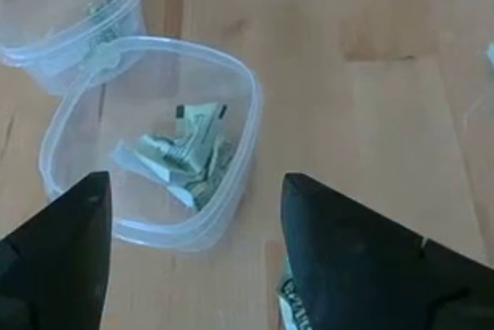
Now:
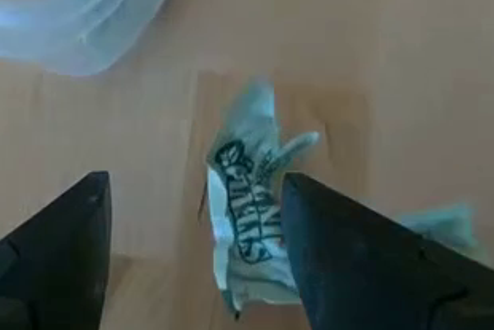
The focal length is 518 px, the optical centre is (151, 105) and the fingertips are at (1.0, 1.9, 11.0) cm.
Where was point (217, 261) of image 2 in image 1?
out of view
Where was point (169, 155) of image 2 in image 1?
[256, 292]
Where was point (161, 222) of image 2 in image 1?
out of view
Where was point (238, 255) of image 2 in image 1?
out of view
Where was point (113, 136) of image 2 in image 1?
[221, 284]
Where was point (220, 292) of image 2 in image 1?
out of view
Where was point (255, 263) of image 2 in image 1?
out of view
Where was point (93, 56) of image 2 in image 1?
[205, 241]
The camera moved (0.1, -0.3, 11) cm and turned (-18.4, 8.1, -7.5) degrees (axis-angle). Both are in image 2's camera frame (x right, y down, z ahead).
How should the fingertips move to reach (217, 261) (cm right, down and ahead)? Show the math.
In image 1: out of view, so can't triangulate
Estimated depth: about 11.7 cm
Right of the camera = (x - centre x) * depth / focal length = (217 - 151) * 11.7 / 518 = 1.5 cm
Down from the camera = (y - centre y) * depth / focal length = (261 - 105) * 11.7 / 518 = 3.5 cm
From the fingertips = (right, down, depth) - fingertips = (1.5, 3.5, 11.7) - (1.0, 1.9, 11.0) = (0.5, 1.6, 0.7) cm
Between the fingers? maybe
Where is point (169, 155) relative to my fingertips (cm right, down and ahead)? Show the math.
In image 1: (256, 292)
Lens distortion: small, but the point shifts too little to triangulate reliably
Estimated depth: about 12.8 cm
Right of the camera = (x - centre x) * depth / focal length = (169 - 151) * 12.8 / 518 = 0.4 cm
Down from the camera = (y - centre y) * depth / focal length = (155 - 105) * 12.8 / 518 = 1.2 cm
From the fingertips = (right, down, depth) - fingertips = (0.4, 1.2, 12.8) - (1.0, 1.9, 11.0) = (-0.6, -0.7, 1.8) cm
Between the fingers? no
